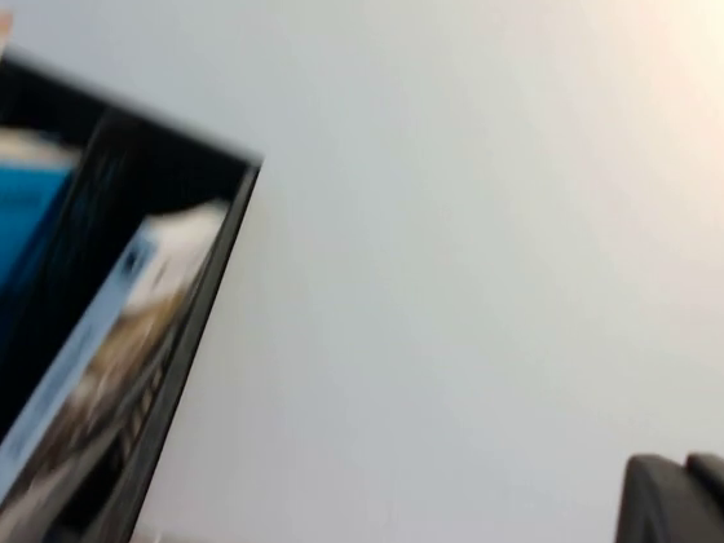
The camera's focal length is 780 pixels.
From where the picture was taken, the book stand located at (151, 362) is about 463mm away.
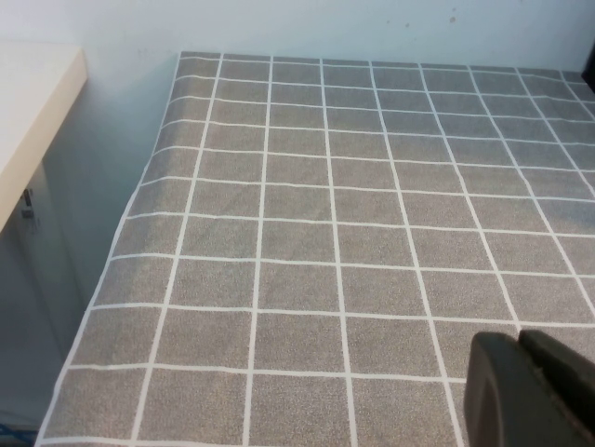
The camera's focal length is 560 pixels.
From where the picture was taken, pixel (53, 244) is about 688mm away.
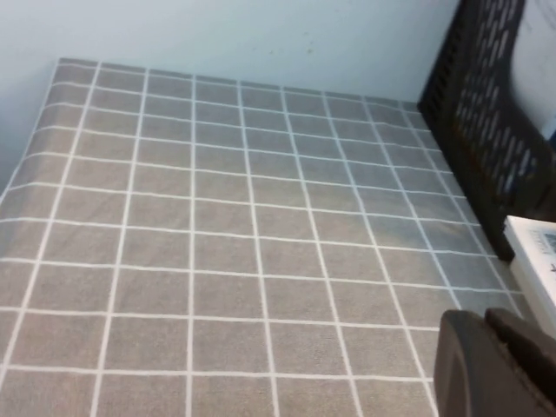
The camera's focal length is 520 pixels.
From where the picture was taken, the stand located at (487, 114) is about 514mm away.
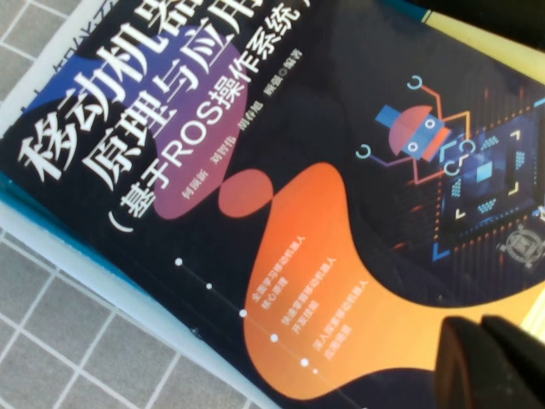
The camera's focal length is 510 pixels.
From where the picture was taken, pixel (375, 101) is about 233mm away.
